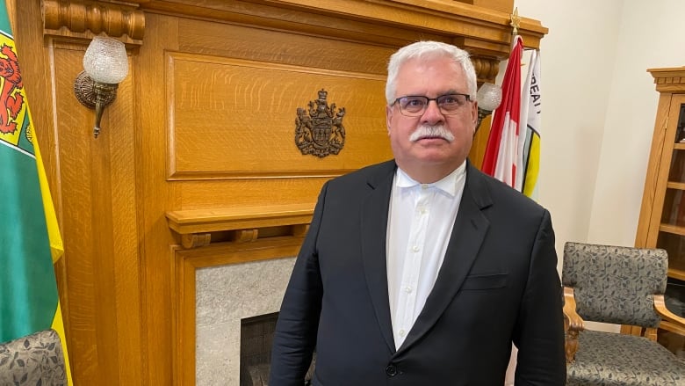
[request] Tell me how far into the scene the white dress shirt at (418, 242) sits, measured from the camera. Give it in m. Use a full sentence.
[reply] The camera sees the white dress shirt at (418, 242) at a depth of 0.999 m.
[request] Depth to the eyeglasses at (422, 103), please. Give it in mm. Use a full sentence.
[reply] In this image, the depth of the eyeglasses at (422, 103) is roughly 957 mm.
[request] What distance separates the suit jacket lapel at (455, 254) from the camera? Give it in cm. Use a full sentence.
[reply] The suit jacket lapel at (455, 254) has a depth from the camera of 96.3 cm.
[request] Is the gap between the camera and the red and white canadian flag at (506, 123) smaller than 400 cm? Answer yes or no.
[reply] yes
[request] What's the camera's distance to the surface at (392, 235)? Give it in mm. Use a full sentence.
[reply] The surface at (392, 235) is at a depth of 1022 mm.
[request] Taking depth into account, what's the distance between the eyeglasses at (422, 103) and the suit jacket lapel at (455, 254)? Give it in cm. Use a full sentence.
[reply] The suit jacket lapel at (455, 254) lies at a distance from the eyeglasses at (422, 103) of about 25.2 cm.
